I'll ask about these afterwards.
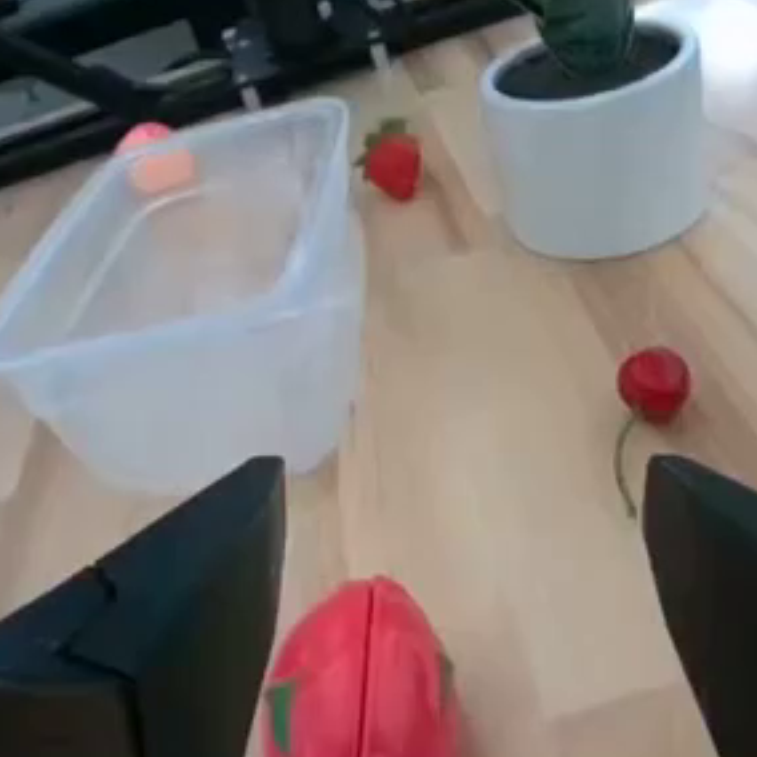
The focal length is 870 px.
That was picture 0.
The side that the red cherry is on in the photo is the right.
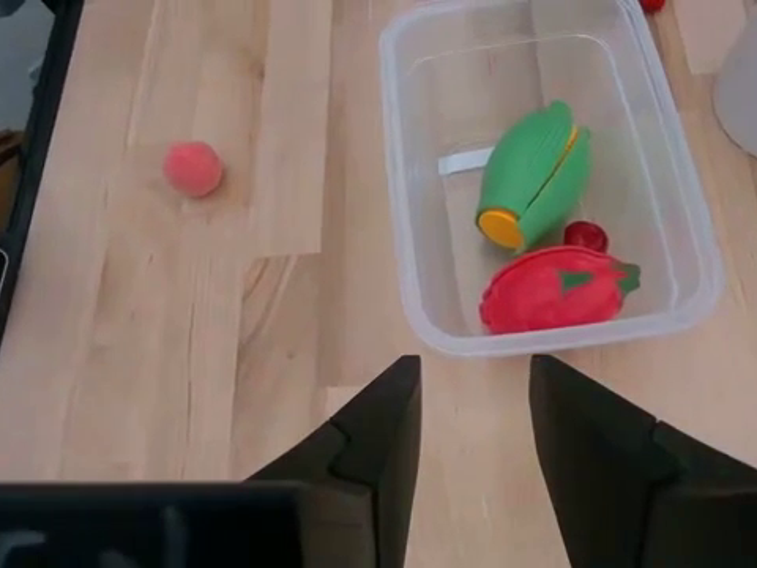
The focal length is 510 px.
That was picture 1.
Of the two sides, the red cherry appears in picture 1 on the right.
